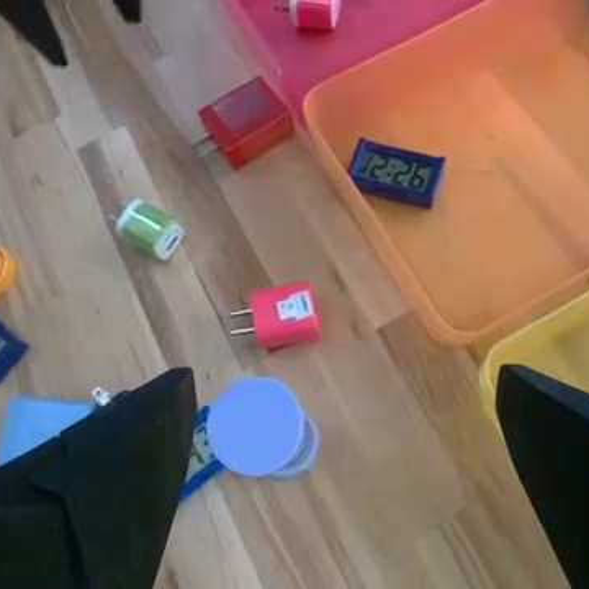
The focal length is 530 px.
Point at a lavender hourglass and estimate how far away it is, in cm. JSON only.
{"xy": [260, 427], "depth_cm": 23.5}
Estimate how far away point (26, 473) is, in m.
0.06
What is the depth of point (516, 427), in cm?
9.8
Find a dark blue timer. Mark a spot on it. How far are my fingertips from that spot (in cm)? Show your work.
Where the fingertips would meet: at (356, 384), depth ~ 10.9 cm
Dark blue timer: at (395, 172), depth ~ 36.8 cm
Ahead = object depth - fingertip depth = 36.8 - 10.9 = 25.9 cm
Right of the fingertips ~ 5.2 cm
Down from the fingertips ~ -10.3 cm
Straight-line distance = sqrt(ahead**2 + right**2 + down**2) = sqrt(25.9**2 + 5.2**2 + (-10.3)**2) = 28.4 cm
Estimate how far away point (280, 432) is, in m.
0.23
